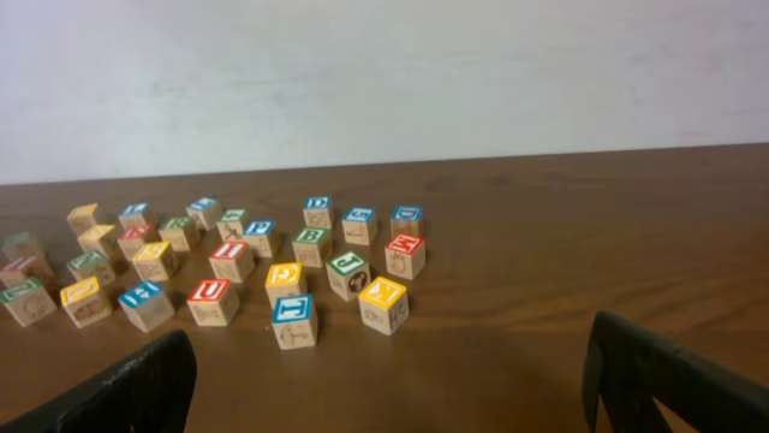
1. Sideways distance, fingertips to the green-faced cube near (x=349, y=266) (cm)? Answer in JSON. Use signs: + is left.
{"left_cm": 3.0}
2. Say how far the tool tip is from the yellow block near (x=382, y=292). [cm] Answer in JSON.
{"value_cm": 22.9}
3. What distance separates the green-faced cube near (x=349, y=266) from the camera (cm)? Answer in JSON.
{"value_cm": 35.5}
